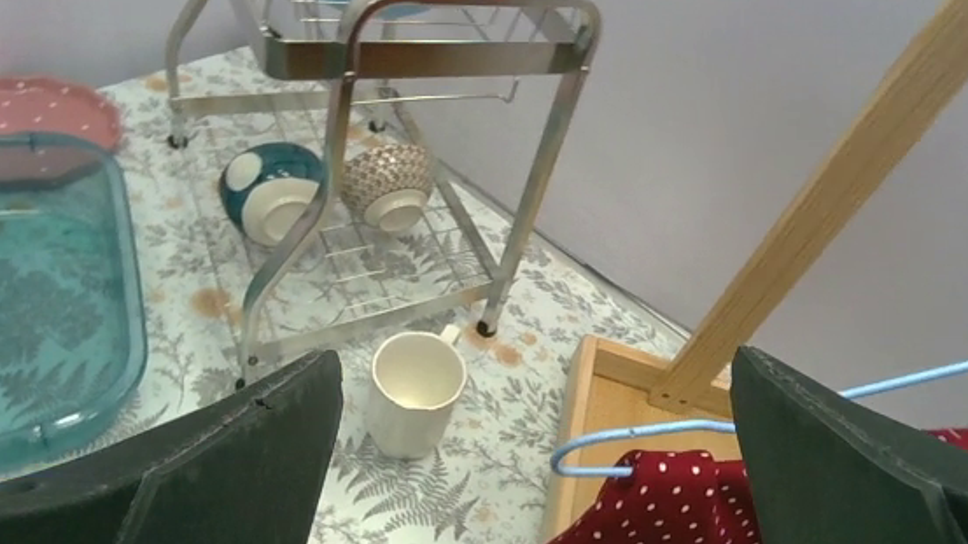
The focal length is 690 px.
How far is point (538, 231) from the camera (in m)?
0.98
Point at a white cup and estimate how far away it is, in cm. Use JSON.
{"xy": [420, 373], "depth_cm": 63.6}
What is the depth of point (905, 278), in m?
0.72
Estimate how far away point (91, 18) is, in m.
0.85
